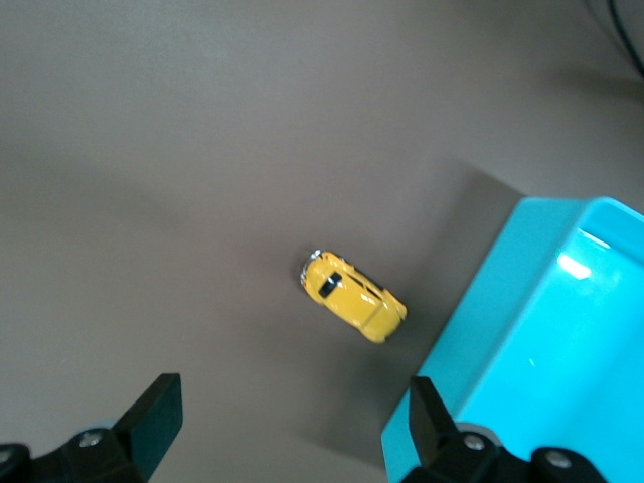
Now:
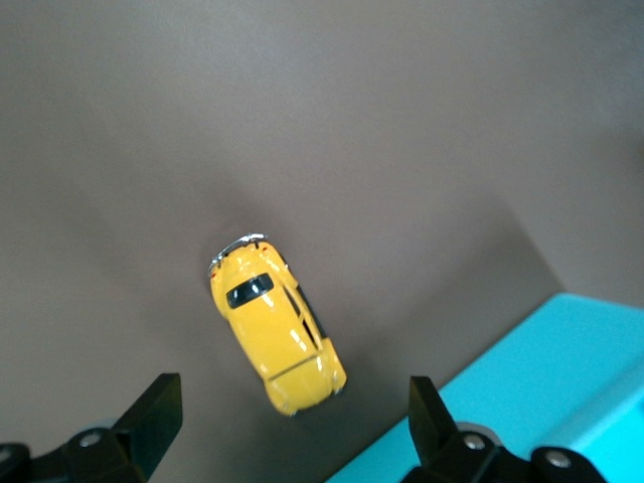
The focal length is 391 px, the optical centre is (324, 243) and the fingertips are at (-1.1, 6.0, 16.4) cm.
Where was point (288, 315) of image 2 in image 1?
[356, 287]
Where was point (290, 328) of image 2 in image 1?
[360, 294]
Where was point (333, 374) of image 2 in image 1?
[397, 309]
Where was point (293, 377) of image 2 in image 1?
[375, 320]
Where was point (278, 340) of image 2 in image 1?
[357, 303]
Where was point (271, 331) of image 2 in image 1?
[351, 300]
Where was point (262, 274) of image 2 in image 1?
[332, 272]
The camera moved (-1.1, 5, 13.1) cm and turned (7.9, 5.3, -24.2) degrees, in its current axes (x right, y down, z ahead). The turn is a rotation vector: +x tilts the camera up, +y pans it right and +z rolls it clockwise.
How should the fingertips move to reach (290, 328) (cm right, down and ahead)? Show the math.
Match in image 1: (360, 294)
Lens distortion: small
With the camera's turn undone = (360, 294) rotated by (-7.9, -5.3, 24.2) degrees = (289, 352)
Parallax in y = 352 - 328 = 24 px
Pixels from centre = 352 - 243 = 109 px
Depth = (focal length * move down - pixels from centre * move ahead) / parallax = (391 * 5 - 109 * 13.1) / 24 = (1955 - 1427.9) / 24 = 527.1 / 24 = 22.0 cm
Right of the camera = (x - centre x) * depth / focal length = (290 - 324) * 22.0 / 391 = -1.9 cm
Down from the camera = (y - centre y) * depth / focal length = (328 - 243) * 22.0 / 391 = 4.8 cm
Offset = (right, down, depth) - fingertips = (-1.9, 4.8, 22.0) - (-1.1, 6.0, 16.4) = (-0.8, -1.2, 5.6) cm
Is that point where the fingertips would close? no
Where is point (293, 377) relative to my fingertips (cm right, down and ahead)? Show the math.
Match in image 1: (375, 320)
Lens distortion: small
With the camera's turn undone = (375, 320) rotated by (-7.9, -5.3, 24.2) degrees = (292, 383)
Parallax in y = 383 - 377 = 6 px, too small to triangulate
Estimated depth ≈ 22.0 cm
Right of the camera = (x - centre x) * depth / focal length = (293 - 324) * 22.0 / 391 = -1.7 cm
Down from the camera = (y - centre y) * depth / focal length = (377 - 243) * 22.0 / 391 = 7.5 cm
Offset = (right, down, depth) - fingertips = (-1.7, 7.5, 22.0) - (-1.1, 6.0, 16.4) = (-0.6, 1.5, 5.6) cm
Is that point where the fingertips would close? no
